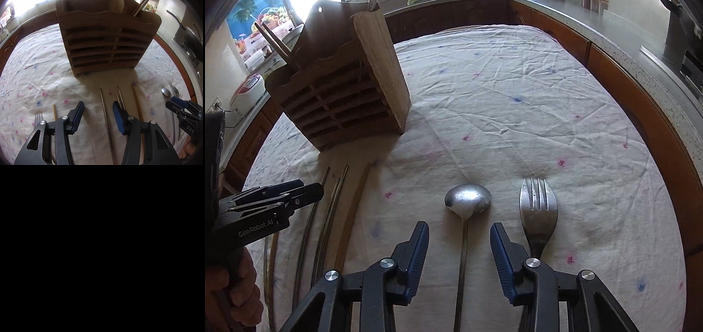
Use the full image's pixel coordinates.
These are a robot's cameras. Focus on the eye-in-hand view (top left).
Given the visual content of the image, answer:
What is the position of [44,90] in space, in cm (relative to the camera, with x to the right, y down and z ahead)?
(-10.5, 1.4, 12.8)

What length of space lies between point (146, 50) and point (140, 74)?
0.437 ft

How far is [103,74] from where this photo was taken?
156mm

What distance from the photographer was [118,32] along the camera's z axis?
3.32 inches

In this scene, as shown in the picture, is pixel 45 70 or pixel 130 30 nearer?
pixel 130 30

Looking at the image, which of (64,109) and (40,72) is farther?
(40,72)

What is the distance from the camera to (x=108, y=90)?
14.1cm

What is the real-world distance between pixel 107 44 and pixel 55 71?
0.119 metres

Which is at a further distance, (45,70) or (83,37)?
(45,70)

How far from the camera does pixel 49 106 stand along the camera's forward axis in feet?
0.380

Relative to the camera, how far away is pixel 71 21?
0.059 meters

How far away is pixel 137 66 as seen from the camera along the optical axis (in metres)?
0.177

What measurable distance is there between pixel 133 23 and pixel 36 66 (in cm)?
22.3

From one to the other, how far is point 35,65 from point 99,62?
0.550 feet

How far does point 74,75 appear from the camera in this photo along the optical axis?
146 millimetres

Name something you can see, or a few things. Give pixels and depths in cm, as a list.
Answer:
- wooden holder (105, 42): 9.6 cm

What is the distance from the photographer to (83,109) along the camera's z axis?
117mm

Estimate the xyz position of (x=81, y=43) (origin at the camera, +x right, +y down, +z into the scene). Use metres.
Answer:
(-0.020, -0.051, 0.090)
